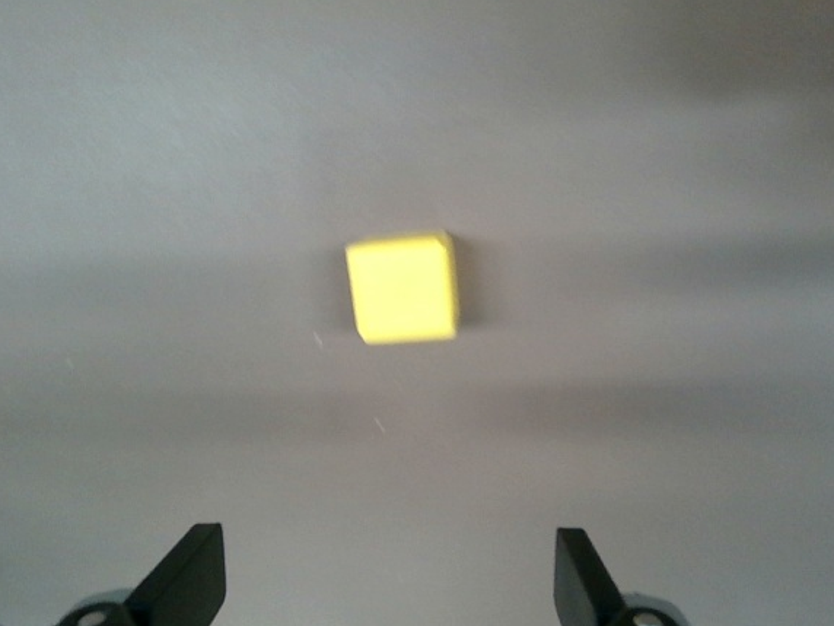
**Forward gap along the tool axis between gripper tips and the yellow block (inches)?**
5.1

